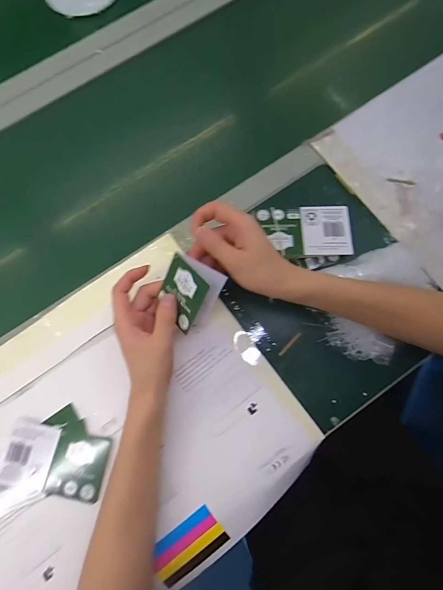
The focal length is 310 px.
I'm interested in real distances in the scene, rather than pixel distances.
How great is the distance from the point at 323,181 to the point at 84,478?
1.640 ft

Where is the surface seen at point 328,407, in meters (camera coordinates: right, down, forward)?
(0.133, 0.141, 0.390)

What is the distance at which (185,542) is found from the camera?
1.183ft

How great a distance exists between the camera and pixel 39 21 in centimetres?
70.3

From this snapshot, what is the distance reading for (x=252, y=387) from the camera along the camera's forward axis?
0.396 metres

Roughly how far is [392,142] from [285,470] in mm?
494

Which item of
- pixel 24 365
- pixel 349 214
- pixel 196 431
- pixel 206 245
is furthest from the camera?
pixel 24 365

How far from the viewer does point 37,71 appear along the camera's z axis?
0.510 metres

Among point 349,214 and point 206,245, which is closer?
point 206,245

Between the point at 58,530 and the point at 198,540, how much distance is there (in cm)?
16.3

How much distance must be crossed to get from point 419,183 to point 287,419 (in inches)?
14.57

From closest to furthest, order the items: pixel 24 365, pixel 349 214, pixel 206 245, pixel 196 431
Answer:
pixel 206 245 < pixel 196 431 < pixel 349 214 < pixel 24 365

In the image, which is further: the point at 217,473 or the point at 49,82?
the point at 49,82

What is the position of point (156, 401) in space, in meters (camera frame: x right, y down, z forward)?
(-0.071, 0.116, 0.344)

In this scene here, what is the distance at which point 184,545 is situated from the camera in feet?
1.178

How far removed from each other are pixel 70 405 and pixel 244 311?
252 mm

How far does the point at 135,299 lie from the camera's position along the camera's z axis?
366mm

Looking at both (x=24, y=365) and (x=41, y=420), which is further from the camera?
(x=24, y=365)

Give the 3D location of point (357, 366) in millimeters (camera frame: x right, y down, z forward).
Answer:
(174, 91, 399)

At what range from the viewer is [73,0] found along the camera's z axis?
531 mm

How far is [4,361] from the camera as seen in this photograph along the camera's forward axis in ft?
1.511

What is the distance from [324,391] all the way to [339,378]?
26mm

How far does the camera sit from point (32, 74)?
1.671 feet
